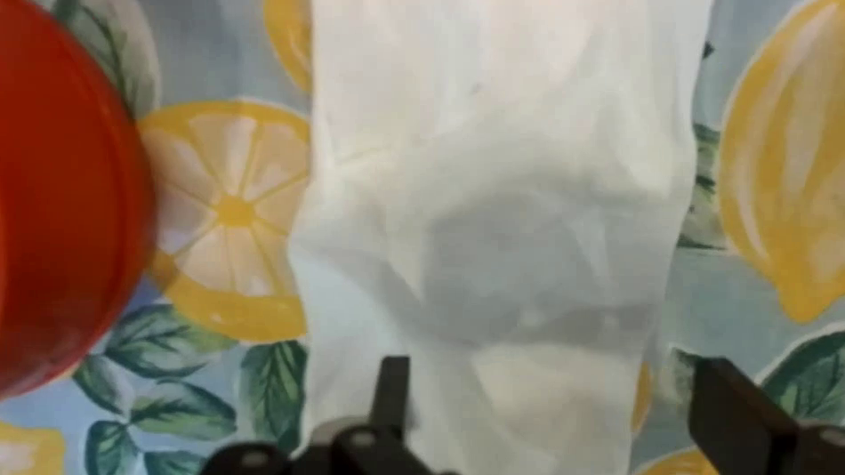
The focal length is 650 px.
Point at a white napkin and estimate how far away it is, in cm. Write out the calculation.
Location: (502, 143)
Edge pixels: (294, 229), (668, 262)
Apparent span = sqrt((668 - 294)^2 + (262 - 229)^2) = 375 px
True span: about 10.1 cm
Depth = focal length * true span / apparent span = 650 * 10.1 / 375 = 17.5 cm
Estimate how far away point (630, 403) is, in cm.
18.4
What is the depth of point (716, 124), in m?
0.17
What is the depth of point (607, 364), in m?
0.18
